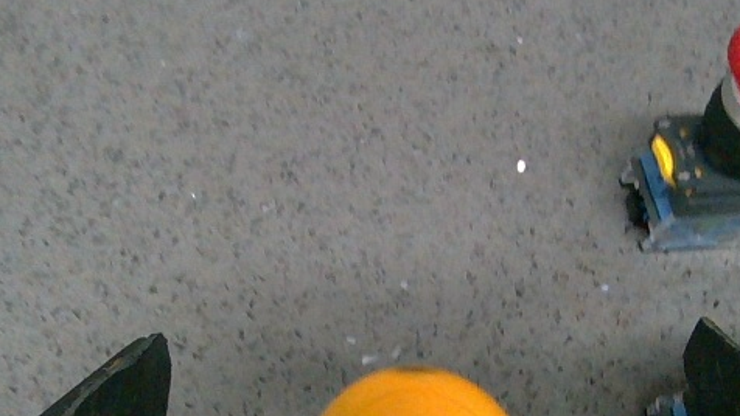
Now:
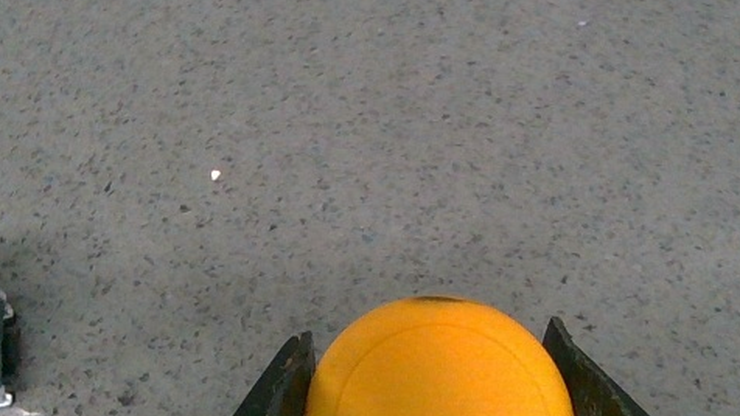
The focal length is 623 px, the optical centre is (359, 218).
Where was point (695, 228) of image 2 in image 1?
out of view
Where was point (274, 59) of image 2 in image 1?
out of view
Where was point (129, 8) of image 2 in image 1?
out of view
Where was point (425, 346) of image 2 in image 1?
moved
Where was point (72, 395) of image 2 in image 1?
out of view
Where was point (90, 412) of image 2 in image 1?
out of view
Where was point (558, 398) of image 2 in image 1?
on the gripper
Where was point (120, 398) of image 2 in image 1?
out of view
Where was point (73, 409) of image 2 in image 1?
out of view
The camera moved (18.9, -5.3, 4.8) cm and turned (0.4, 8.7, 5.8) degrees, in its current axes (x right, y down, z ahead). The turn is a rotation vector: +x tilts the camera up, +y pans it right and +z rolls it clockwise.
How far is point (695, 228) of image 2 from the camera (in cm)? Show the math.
In image 1: out of view, so can't triangulate
Estimated depth ≈ 22.6 cm
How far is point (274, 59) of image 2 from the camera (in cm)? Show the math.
In image 1: out of view, so can't triangulate
Estimated depth ≈ 24.9 cm
